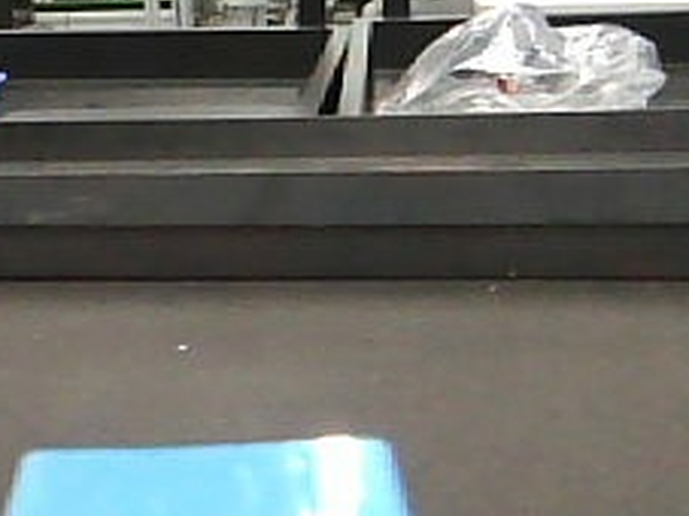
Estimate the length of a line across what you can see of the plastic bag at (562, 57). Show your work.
Physical size ≈ 26.1 cm
Edge pixels: (412, 62), (655, 55)
Size in the image = sqrt((655 - 412)^2 + (62 - 55)^2) = 243 px
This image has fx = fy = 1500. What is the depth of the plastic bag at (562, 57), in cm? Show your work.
Distance from the camera = focal length * physical size / size in the image = 1500 * 26.1 / 243 = 161.1 cm
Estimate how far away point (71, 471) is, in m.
0.116
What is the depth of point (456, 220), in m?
0.962
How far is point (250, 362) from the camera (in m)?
0.878
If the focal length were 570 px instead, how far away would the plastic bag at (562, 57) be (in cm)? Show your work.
Distance from the camera = focal length * physical size / size in the image = 570 * 26.1 / 243 = 61.2 cm
